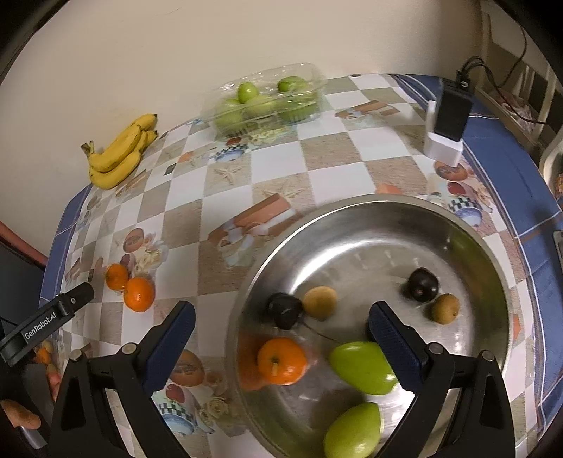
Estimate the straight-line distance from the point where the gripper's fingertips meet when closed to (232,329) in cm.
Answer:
5.1

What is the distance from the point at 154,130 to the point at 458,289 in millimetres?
600

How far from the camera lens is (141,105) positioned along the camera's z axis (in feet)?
1.083

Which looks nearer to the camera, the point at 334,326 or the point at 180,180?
the point at 334,326

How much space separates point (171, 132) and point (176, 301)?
37.6cm

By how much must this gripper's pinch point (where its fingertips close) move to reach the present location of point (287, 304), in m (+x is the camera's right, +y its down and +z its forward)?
(0.004, 0.011, 0.031)

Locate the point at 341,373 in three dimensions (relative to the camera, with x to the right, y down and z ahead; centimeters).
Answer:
(4.2, 8.9, 12.3)

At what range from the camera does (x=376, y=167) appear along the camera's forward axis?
0.216 m

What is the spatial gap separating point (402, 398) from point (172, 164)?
433mm

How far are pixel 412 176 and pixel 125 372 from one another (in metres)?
0.275

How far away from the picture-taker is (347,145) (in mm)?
240

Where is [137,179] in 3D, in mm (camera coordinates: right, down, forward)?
(-280, -122, 342)

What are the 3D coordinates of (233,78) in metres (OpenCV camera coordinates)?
(-0.093, -0.323, 0.328)

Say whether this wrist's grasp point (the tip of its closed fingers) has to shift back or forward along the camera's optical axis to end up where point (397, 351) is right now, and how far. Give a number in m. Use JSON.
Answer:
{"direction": "back", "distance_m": 0.056}

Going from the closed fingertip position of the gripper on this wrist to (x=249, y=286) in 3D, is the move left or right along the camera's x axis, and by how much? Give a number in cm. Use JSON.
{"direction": "left", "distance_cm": 2.5}

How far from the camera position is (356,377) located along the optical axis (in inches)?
4.56

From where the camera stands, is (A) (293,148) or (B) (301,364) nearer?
(B) (301,364)

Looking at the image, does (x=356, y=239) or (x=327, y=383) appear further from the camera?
(x=356, y=239)

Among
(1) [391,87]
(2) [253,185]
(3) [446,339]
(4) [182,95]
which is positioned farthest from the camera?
(4) [182,95]

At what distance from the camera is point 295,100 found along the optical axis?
0.244 metres

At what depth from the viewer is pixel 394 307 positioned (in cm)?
15.4

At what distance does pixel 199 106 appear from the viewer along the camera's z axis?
372mm

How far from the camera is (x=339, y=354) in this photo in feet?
0.424

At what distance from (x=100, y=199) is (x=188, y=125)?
275 mm

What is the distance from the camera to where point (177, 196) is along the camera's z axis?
0.905ft

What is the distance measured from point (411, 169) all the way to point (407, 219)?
3.45 inches

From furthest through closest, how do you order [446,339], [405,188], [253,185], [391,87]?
1. [391,87]
2. [253,185]
3. [405,188]
4. [446,339]
